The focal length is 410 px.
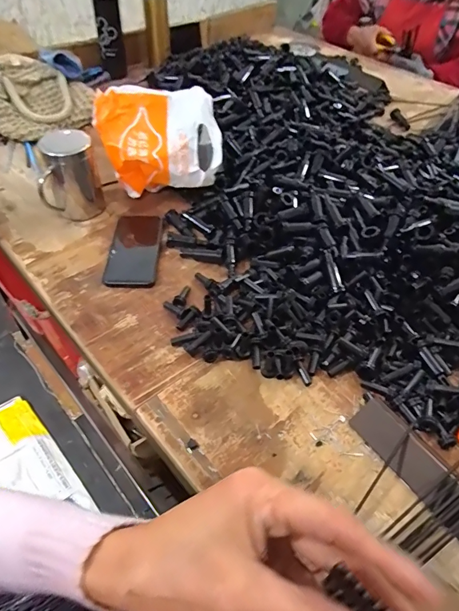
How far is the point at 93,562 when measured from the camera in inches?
8.05

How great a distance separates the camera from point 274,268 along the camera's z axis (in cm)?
60.2

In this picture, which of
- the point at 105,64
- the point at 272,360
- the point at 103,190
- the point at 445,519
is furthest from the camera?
the point at 105,64

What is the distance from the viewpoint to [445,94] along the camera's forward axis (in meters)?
1.061

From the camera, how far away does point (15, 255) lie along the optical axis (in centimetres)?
60.8

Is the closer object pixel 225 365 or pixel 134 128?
pixel 225 365

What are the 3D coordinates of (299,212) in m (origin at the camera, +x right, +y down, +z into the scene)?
(0.103, -0.138, 0.619)

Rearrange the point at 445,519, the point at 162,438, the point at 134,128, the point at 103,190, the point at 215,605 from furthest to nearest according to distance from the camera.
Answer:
1. the point at 103,190
2. the point at 134,128
3. the point at 162,438
4. the point at 445,519
5. the point at 215,605

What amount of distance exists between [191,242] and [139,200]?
15.5cm

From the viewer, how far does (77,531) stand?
0.724 feet

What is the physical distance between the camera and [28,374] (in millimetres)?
1366

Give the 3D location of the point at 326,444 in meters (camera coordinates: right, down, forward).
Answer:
(0.104, 0.149, 0.442)

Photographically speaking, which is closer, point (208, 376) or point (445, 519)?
point (445, 519)

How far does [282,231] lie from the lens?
0.611 metres

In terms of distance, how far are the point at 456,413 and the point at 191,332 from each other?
0.314m

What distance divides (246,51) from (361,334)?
2.650 feet

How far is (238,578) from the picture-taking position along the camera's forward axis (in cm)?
18.4

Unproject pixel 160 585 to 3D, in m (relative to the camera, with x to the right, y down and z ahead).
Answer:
(-0.032, 0.130, 0.187)

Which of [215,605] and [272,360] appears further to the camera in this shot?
[272,360]

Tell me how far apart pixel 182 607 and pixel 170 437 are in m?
0.260

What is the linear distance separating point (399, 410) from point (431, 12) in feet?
4.396

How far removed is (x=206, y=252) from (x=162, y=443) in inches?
11.61

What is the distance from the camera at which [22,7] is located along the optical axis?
2.079 meters
